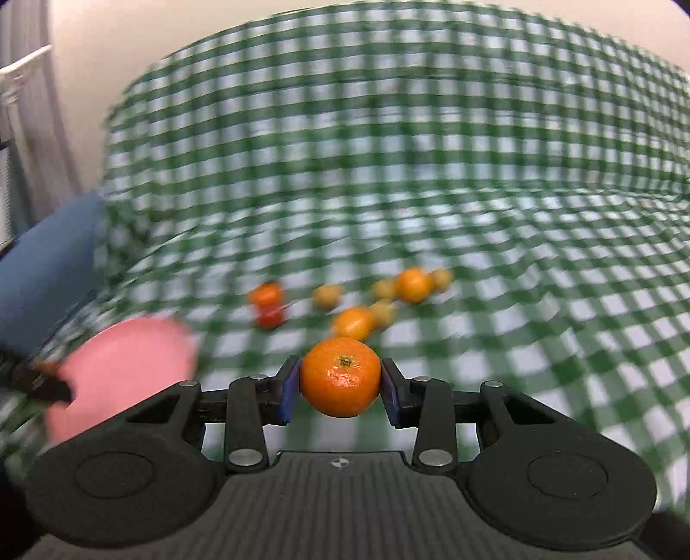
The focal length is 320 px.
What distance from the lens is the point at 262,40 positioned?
49.5 cm

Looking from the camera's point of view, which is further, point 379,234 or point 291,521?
point 379,234

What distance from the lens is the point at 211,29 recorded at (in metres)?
0.585

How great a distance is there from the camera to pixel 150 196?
1.796 ft

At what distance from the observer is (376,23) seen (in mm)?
471

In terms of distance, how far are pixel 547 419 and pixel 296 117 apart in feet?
2.016

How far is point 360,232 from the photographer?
496mm

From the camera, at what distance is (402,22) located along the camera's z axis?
466 millimetres

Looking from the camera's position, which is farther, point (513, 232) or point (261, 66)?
point (261, 66)

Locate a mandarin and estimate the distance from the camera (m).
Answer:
[340,376], 0.118 m

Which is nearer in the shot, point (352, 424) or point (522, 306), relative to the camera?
point (352, 424)

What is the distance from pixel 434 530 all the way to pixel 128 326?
1.365 ft

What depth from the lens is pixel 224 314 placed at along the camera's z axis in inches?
15.19

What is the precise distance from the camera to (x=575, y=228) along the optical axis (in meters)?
0.434

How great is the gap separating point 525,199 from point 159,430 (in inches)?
24.79

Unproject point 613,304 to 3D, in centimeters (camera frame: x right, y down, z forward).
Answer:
(33.1, 2.0, 28.8)

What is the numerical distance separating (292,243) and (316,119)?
10.14 inches

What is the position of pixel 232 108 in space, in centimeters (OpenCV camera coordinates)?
(-21.6, -35.5, 54.0)
